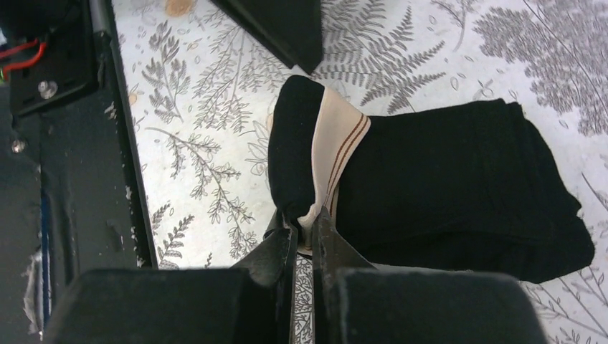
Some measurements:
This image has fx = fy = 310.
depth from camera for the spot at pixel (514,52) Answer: 20.7 centimetres.
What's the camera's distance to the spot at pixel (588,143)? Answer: 17.6 centimetres.
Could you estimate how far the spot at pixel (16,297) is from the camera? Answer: 18.7 centimetres.
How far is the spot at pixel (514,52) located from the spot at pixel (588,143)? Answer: 7.5 centimetres.
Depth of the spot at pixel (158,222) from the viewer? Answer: 19.8 centimetres.
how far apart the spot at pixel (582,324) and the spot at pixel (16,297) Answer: 30.9 centimetres.
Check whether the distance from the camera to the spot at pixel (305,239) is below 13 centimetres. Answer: Yes.
